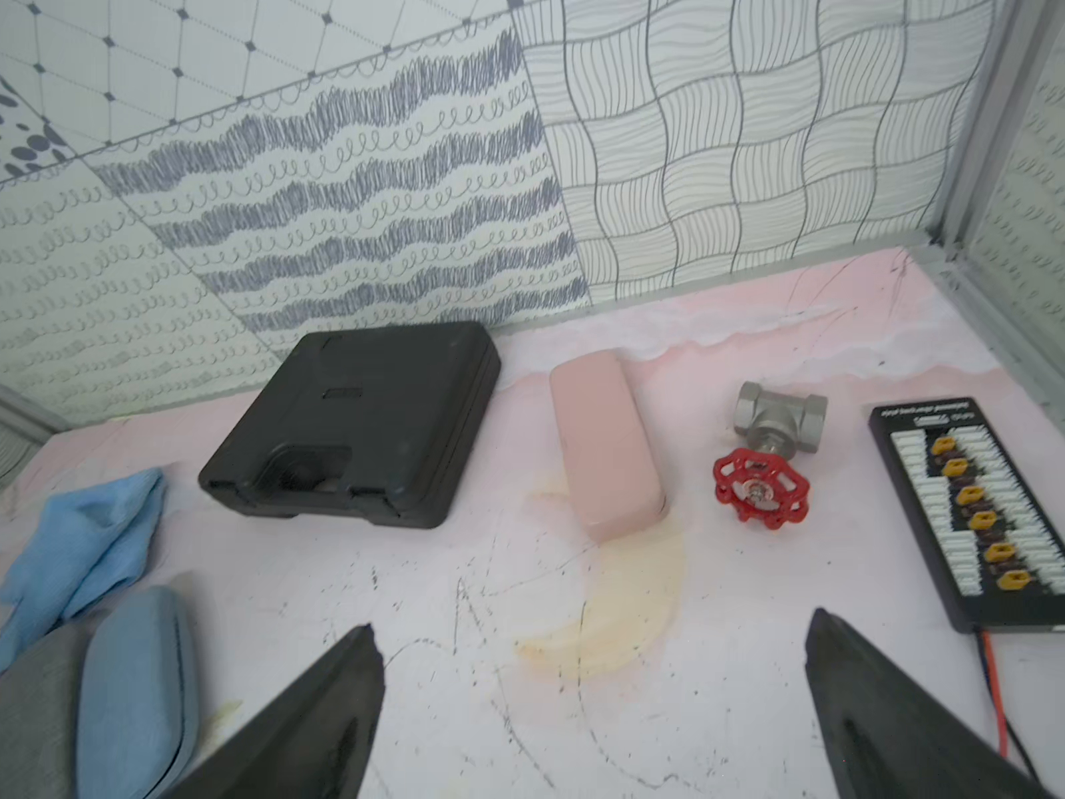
**Quick one: in the image, is the red-handled valve right of the black connector board at 981,511 or left of it?**
left

**Which way, left or right, should the black connector board at 981,511 be dragged across the image to reach the pink eyeglass case at 605,451?**
left

**Does the pink eyeglass case at 605,451 measure more than 0.12m in width?**
no

